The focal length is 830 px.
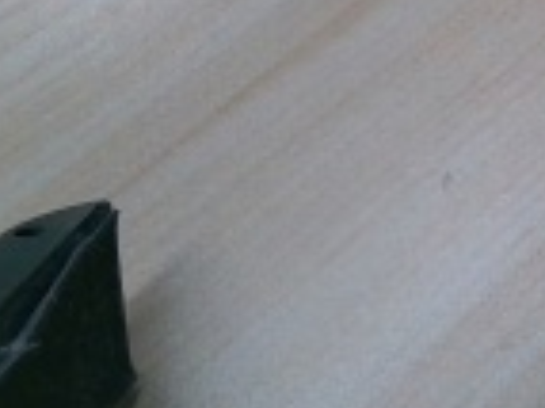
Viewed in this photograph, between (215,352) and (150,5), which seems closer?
(215,352)

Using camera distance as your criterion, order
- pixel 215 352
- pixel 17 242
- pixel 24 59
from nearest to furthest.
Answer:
pixel 17 242, pixel 215 352, pixel 24 59

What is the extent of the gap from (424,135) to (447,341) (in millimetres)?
31

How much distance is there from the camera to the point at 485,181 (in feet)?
0.379

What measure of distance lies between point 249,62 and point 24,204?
0.128ft

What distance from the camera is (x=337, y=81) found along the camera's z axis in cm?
12.6

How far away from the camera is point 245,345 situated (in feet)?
0.359

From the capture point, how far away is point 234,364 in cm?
10.8

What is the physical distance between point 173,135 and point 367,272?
36mm

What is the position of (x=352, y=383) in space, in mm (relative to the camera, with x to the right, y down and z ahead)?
(10, 23, 105)

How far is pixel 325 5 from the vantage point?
5.23 inches

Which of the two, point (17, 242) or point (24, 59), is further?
point (24, 59)

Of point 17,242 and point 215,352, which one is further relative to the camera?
point 215,352

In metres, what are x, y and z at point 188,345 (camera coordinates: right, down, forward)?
(-0.011, 0.018, 0.110)

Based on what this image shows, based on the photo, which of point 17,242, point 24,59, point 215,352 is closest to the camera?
point 17,242

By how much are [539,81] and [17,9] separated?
0.276 ft

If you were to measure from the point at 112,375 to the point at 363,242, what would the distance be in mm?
38

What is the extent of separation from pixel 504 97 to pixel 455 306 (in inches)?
1.35

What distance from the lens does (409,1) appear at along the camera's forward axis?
0.131 m

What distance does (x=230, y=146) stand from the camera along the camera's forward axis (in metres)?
0.123

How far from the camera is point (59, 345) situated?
0.079m

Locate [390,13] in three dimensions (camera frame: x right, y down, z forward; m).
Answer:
(0.019, -0.030, 0.131)

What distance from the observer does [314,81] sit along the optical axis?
0.126 m
